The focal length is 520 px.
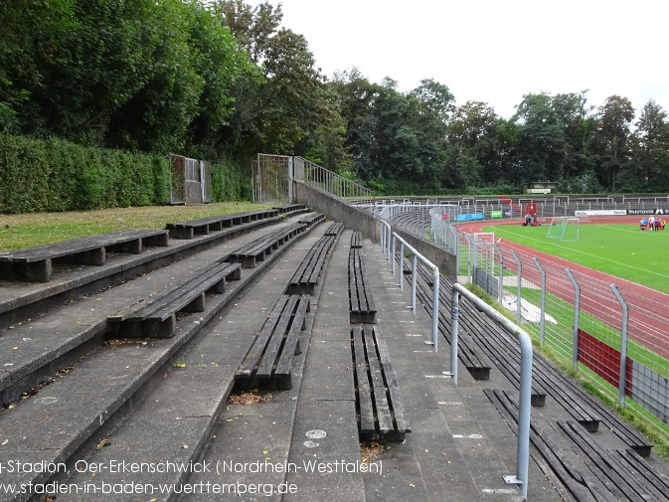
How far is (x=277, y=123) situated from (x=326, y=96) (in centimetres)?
904

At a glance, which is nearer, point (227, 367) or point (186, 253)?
point (227, 367)

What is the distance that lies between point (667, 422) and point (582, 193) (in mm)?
70563

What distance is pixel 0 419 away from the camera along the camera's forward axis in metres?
2.73

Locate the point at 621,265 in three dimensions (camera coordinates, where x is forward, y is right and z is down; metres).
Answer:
(18.03, 10.35, 0.54)

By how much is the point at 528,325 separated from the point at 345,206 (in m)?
13.1

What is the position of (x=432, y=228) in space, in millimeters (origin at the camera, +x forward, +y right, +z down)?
(21219, 4075, -943)

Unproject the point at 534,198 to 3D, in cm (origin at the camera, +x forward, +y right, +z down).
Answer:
(5926, 2338, -616)

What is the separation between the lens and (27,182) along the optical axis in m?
11.8

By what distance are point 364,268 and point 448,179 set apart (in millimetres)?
62932

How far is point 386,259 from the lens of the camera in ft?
40.6

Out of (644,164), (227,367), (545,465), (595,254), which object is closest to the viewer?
(545,465)

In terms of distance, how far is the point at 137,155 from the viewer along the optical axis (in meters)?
16.8

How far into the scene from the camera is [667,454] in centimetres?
462

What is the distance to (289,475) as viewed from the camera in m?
2.80

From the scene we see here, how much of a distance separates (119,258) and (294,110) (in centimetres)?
2550

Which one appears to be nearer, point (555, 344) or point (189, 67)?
point (555, 344)

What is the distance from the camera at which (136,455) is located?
264 cm

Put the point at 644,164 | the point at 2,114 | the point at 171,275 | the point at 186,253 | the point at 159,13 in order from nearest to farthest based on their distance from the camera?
1. the point at 171,275
2. the point at 186,253
3. the point at 2,114
4. the point at 159,13
5. the point at 644,164

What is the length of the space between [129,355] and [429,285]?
714 centimetres

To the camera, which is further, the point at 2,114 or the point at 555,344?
the point at 2,114

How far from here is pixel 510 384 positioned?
514cm

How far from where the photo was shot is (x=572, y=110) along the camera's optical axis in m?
75.8
